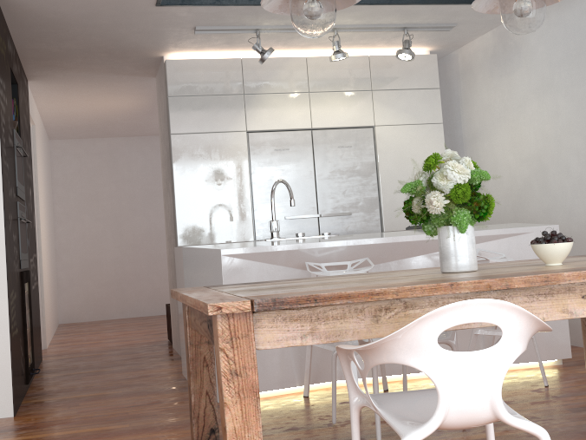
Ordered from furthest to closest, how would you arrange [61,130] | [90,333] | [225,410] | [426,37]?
[61,130] > [90,333] > [426,37] > [225,410]

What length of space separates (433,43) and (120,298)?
585cm

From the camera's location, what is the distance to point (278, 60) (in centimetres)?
645

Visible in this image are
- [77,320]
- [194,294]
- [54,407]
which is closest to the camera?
[194,294]

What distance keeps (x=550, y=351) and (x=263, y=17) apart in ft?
9.70

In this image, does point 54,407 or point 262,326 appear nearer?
point 262,326

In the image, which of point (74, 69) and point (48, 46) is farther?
point (74, 69)

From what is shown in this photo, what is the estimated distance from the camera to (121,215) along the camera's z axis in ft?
34.7

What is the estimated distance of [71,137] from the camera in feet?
33.8

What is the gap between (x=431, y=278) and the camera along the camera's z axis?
256 cm

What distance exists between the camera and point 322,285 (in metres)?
2.55

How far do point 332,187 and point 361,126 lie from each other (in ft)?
1.93

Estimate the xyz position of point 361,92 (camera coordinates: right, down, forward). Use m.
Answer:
(0.59, -1.10, 6.63)

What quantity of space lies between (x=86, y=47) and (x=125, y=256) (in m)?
5.08

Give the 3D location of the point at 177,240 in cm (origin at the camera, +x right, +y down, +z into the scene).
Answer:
(-93, 17, 617)

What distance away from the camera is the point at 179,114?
621 centimetres

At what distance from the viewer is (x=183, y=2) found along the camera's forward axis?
5.03 metres

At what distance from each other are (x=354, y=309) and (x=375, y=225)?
4386 mm

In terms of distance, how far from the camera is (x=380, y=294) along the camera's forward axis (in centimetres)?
223

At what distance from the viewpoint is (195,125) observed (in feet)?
20.5

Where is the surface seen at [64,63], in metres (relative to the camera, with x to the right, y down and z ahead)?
(-1.92, -1.31, 6.32)

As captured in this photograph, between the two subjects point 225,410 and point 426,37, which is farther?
point 426,37

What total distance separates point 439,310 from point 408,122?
495 centimetres
